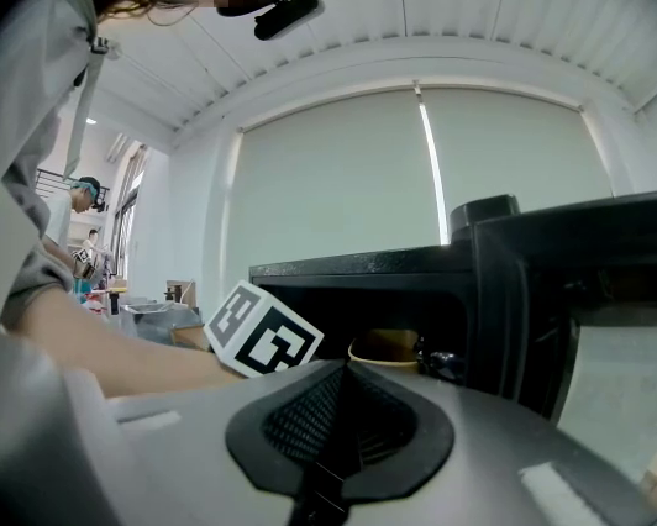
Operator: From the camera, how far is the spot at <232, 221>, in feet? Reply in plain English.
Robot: It's about 5.2 ft away.
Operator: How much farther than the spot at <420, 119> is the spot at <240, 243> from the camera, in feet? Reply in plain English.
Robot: By about 1.5 ft.
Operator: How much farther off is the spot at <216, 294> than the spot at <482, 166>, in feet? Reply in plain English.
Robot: 2.1 ft.
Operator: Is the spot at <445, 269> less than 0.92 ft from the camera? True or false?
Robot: true
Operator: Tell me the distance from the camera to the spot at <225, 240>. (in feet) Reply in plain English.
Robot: It's roughly 5.2 ft from the lens.
